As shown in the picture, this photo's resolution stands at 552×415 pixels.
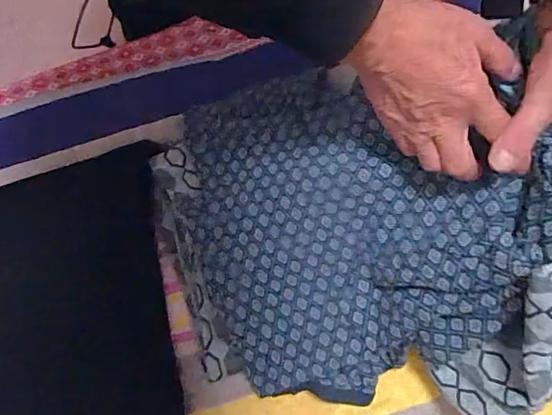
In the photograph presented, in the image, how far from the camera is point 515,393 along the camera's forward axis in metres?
0.427

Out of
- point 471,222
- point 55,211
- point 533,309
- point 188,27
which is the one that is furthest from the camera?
point 188,27

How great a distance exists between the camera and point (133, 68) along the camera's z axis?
0.642 m

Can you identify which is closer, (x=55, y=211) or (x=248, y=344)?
(x=248, y=344)

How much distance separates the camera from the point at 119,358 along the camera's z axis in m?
0.536

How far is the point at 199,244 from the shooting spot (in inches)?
20.83

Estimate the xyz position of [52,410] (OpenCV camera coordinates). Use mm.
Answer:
(-240, 214, 511)

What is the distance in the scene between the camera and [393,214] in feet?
1.533

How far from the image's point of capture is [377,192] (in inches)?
18.77

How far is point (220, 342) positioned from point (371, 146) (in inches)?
10.02

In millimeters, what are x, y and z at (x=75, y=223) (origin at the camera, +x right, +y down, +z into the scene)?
(-241, 19, 562)

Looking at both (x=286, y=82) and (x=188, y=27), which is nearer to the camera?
(x=286, y=82)

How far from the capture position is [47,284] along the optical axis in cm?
54.4

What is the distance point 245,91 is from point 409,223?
0.796 feet

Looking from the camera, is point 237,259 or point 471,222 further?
point 237,259

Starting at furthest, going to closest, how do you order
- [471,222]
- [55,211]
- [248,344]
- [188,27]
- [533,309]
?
[188,27] > [55,211] > [248,344] > [471,222] > [533,309]

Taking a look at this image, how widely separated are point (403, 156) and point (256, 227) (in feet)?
0.534

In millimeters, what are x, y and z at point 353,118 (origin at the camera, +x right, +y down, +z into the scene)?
(75, -89, 484)

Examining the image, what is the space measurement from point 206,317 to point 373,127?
26.3 centimetres

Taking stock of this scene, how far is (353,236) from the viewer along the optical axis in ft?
1.611

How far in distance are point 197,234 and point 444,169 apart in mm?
263

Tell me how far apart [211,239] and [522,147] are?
302mm

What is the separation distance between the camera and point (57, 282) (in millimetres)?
548
